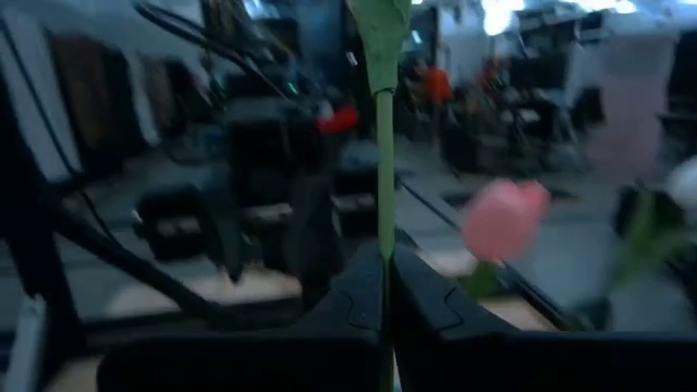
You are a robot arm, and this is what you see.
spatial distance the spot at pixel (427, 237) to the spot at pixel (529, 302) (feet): 7
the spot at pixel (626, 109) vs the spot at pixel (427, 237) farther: spot at pixel (626, 109)
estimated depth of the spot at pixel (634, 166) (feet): 14
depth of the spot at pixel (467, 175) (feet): 14
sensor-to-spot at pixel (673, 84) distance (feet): 8
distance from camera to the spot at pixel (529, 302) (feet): 2
